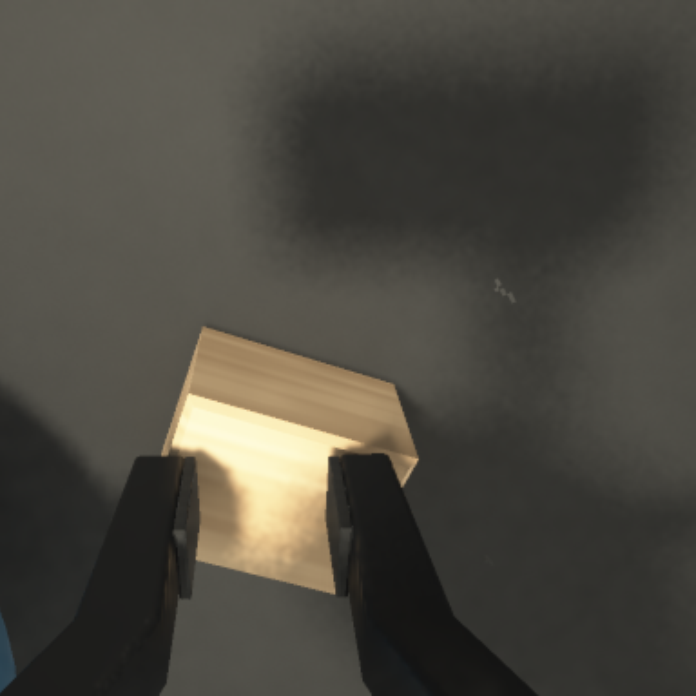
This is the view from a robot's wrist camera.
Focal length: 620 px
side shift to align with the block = right 2 mm
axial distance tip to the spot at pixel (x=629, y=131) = 27 mm
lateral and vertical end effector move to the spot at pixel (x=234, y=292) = left 5 mm, up 22 mm
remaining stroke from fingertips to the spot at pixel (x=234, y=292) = 29 mm
